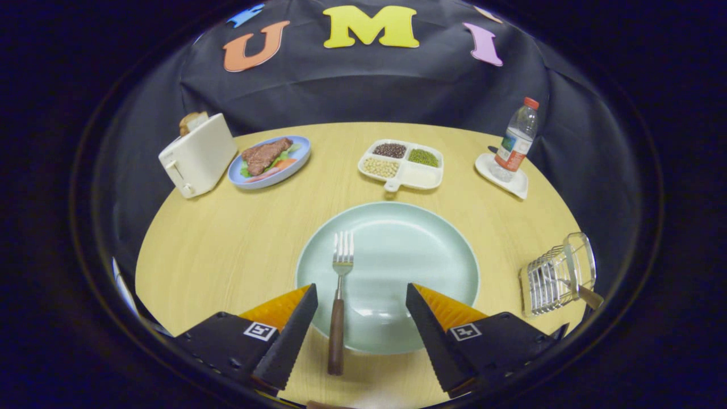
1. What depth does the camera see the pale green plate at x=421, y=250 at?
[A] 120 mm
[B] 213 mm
[B]
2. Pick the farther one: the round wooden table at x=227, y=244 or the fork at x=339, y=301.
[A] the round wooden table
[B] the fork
[A]
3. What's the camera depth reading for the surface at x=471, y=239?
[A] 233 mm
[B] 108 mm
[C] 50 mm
[A]
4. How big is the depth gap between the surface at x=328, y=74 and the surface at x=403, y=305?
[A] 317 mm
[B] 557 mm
[A]
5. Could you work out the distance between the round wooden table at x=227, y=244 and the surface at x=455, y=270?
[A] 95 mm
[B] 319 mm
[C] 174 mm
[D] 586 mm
[B]
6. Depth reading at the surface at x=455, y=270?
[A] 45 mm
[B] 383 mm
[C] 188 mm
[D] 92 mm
[C]
